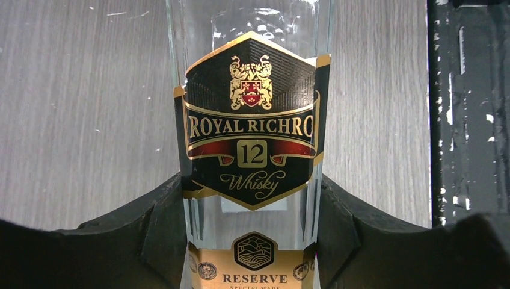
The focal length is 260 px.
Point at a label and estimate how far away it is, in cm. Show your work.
Pixel: (250, 102)
Opposite edges: (242, 205), (255, 33)
Size in the image = √((255 - 242)² + (205 - 33)²) = 172 px
Physical size ≈ 6.8 cm
Distance = focal length · physical size / size in the image = 260 · 6.8 / 172 = 10.3 cm
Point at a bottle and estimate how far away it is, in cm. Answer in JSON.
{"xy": [248, 43], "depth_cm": 9.8}
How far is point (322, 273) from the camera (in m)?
0.111
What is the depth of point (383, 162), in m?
0.198
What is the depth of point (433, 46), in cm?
20.7
